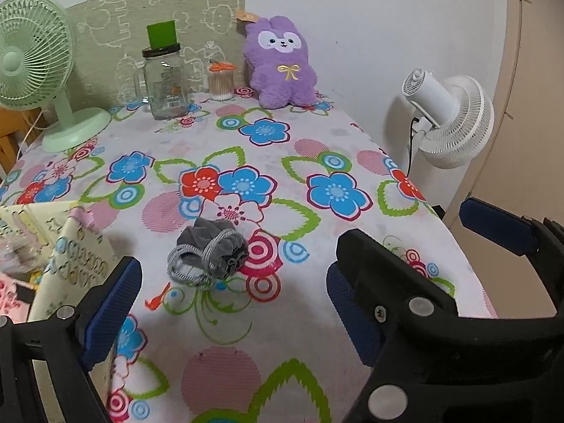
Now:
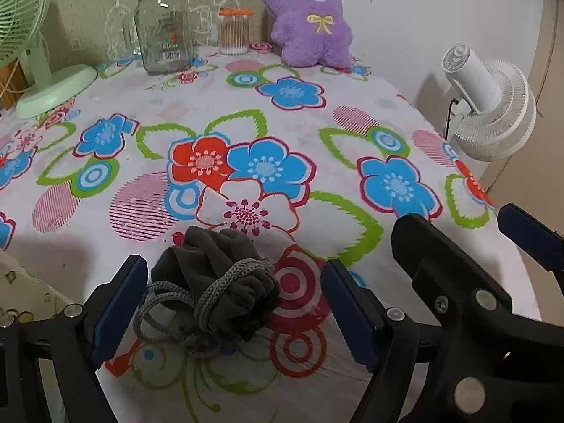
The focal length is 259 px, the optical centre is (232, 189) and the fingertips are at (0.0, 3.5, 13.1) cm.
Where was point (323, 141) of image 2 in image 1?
[284, 166]
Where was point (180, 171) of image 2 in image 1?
[187, 190]
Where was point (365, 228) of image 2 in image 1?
[308, 218]
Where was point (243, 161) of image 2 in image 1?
[228, 182]
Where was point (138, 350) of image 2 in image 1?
[167, 292]
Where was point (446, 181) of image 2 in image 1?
[380, 186]
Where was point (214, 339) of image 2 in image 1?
[213, 278]
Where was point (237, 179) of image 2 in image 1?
[225, 193]
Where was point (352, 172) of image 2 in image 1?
[302, 185]
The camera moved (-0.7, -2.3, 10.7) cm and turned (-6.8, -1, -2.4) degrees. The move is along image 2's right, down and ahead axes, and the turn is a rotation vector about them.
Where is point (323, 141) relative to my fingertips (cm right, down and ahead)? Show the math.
Match in image 1: (284, 166)
Lens distortion: too large to triangulate
Depth: about 22.3 cm
Right of the camera: about 8.4 cm
Down from the camera: about -4.3 cm
From the fingertips = (right, down, depth) - fingertips = (8.4, -4.3, 22.3) - (0.0, 3.5, 13.1) = (8.4, -7.8, 9.2) cm
Between the fingers? no
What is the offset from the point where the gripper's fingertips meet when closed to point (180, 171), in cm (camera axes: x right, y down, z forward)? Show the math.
Match in image 1: (187, 190)
Lens distortion: too large to triangulate
Depth: about 20.4 cm
Right of the camera = (x - centre x) * depth / focal length = (180 - 232) * 20.4 / 259 = -4.1 cm
Down from the camera = (y - centre y) * depth / focal length = (171 - 189) * 20.4 / 259 = -1.4 cm
From the fingertips = (right, down, depth) - fingertips = (-4.1, -1.4, 20.4) - (0.0, 3.5, 13.1) = (-4.1, -4.9, 7.3) cm
Between the fingers? no
